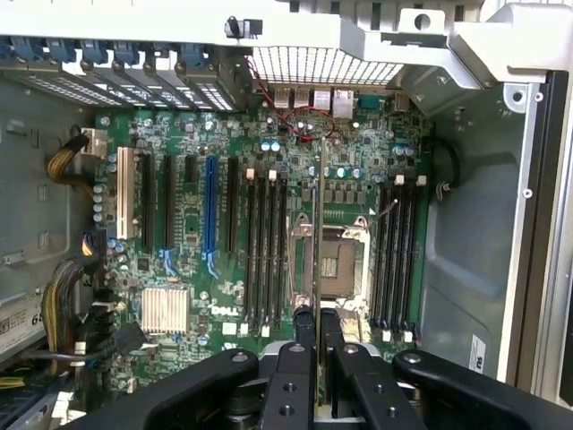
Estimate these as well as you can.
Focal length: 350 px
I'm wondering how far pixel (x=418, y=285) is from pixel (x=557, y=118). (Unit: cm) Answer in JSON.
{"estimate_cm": 19.9}
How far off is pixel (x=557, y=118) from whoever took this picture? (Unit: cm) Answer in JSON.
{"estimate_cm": 18.1}
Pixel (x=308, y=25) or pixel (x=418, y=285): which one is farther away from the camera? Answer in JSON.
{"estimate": "pixel (x=418, y=285)"}
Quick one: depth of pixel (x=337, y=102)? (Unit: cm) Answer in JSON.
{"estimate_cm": 30.0}
